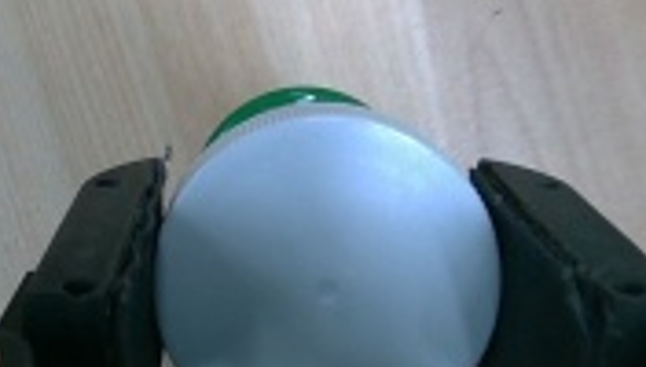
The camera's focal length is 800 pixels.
deeper of pixel (12, 27) and pixel (585, 222): pixel (12, 27)
pixel (12, 27) ↔ pixel (126, 192) distance (inches): 4.3
real distance pixel (445, 207) to pixel (141, 240) (inches): 1.3
extra depth of pixel (390, 108) over pixel (167, 306) (inches): 4.1
